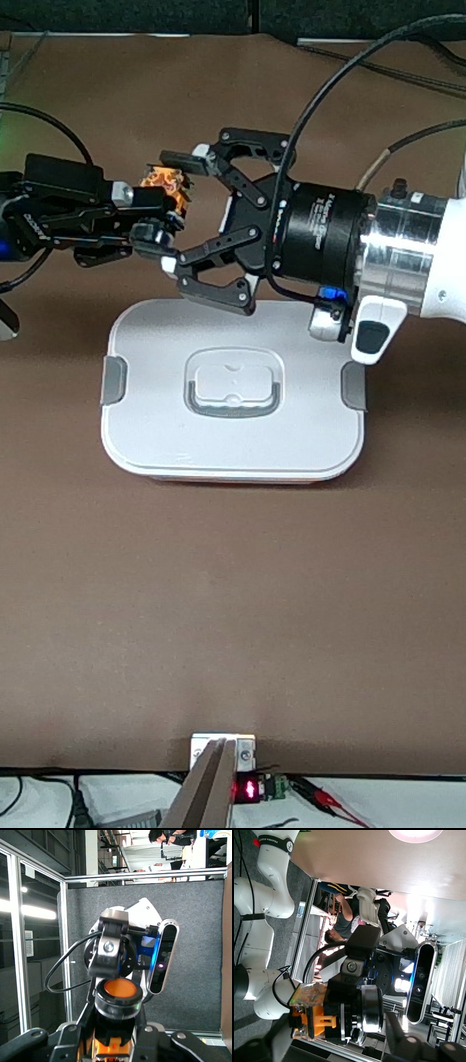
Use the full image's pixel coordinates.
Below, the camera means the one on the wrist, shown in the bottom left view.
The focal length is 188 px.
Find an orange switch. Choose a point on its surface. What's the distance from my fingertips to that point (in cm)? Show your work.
Where the fingertips would meet: at (116, 1015), depth ≈ 16.4 cm
Orange switch: at (117, 994), depth ≈ 13.3 cm
Ahead = object depth − fingertip depth = 13.3 − 16.4 = -3.1 cm
Right of the fingertips ≈ 0.3 cm
Down from the fingertips ≈ -2.6 cm
Total distance = √(ahead² + right² + down²) = √((-3.1)² + 0.3² + (-2.6)²) = 4.1 cm
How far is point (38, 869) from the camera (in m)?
1.157
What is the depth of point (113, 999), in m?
0.128
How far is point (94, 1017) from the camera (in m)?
0.150
